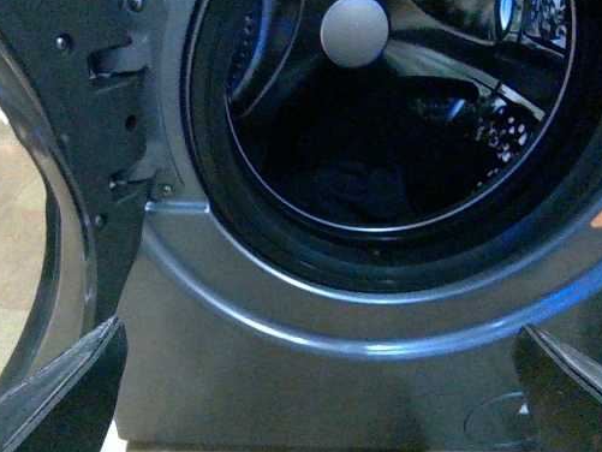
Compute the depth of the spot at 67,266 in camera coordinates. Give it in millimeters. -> roughly 314 mm
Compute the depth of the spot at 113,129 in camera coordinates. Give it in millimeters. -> roughly 328 mm
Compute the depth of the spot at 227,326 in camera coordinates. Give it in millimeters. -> roughly 491 mm
